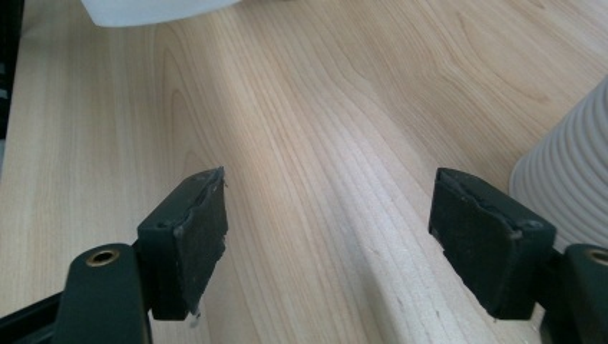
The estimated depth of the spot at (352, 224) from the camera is 170 mm.
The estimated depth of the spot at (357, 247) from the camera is 164 mm.
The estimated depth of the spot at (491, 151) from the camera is 183 mm.
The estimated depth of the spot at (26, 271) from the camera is 175 mm.
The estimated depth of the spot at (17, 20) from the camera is 285 mm.
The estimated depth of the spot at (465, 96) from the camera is 204 mm.
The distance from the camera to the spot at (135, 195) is 192 mm.
